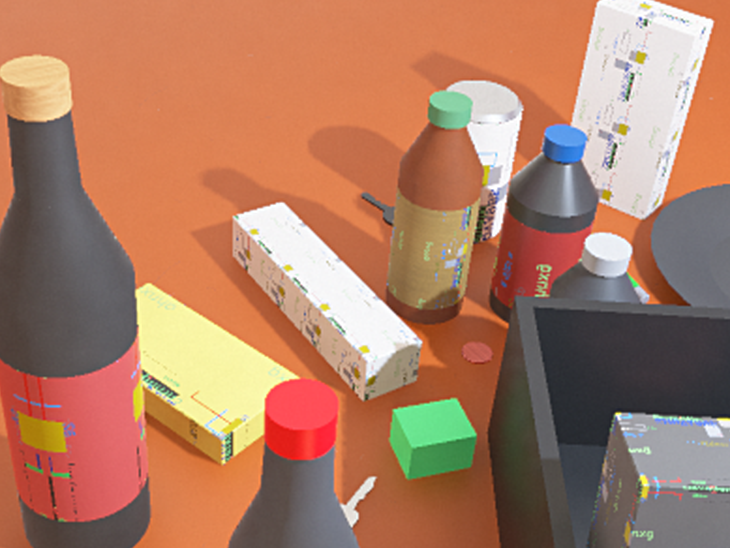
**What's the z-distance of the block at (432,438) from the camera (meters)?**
0.725m

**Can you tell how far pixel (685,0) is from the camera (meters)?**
1.399m

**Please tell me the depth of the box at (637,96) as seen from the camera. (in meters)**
0.949m

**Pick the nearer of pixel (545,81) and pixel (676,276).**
pixel (676,276)

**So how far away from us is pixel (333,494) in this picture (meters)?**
0.481m

